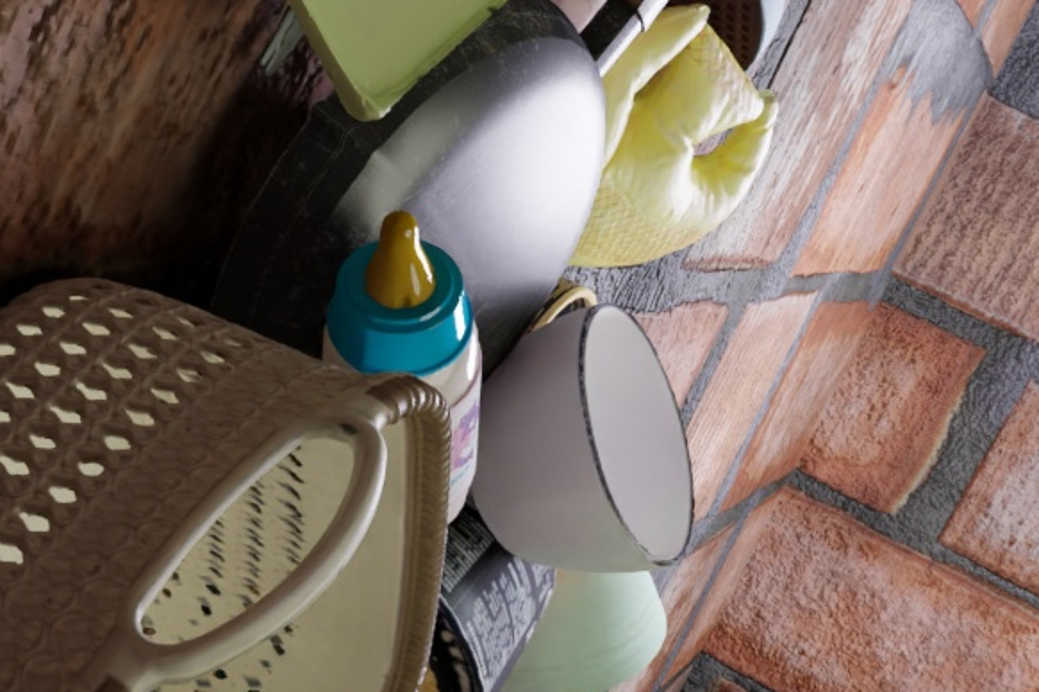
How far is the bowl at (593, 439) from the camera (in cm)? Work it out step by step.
Endpoints: (598, 304), (597, 573)
Physical size ≈ 11.5 cm
Size in the image = sqrt((598 - 597)^2 + (573 - 304)^2) = 269 px
Focal length ≈ 1640 px
Distance = focal length * physical size / size in the image = 1640 * 11.5 / 269 = 70.1 cm
